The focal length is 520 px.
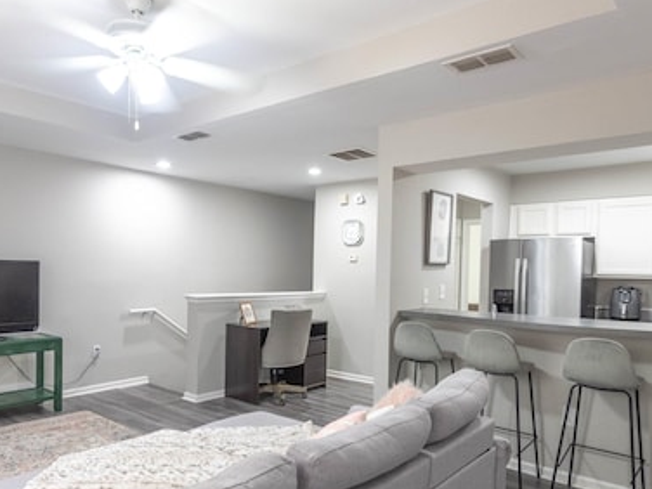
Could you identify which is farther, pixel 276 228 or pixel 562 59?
pixel 276 228

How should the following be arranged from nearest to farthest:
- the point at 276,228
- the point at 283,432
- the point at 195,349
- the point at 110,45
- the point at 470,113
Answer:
the point at 283,432, the point at 110,45, the point at 470,113, the point at 195,349, the point at 276,228

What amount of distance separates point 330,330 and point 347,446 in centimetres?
488

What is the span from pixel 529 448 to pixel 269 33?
3087 mm

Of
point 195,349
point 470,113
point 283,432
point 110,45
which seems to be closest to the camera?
point 283,432

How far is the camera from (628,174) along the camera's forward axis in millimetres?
5400

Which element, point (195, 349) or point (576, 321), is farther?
point (195, 349)

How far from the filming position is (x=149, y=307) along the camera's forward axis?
5.79 m

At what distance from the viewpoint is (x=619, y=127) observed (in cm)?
296

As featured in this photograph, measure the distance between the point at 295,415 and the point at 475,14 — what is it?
3449 mm

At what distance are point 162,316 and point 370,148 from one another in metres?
3.10

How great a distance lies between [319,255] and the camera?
6.56 metres

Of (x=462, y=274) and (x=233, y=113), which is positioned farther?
(x=462, y=274)

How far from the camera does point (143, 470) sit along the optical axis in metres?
1.68

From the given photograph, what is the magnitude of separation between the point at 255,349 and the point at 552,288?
9.54ft

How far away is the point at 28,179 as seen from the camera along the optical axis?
4.82 m

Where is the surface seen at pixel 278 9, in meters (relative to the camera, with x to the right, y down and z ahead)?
(-0.24, -1.15, 2.64)

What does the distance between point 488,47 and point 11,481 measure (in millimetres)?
2832

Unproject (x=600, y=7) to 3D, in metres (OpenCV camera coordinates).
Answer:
(1.12, -0.96, 2.29)

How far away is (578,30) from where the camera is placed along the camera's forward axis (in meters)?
2.44

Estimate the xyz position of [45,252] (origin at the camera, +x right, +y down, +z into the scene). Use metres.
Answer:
(-2.73, 0.08, 4.92)

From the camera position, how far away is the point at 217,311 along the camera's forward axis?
17.2 feet

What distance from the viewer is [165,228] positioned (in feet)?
19.7
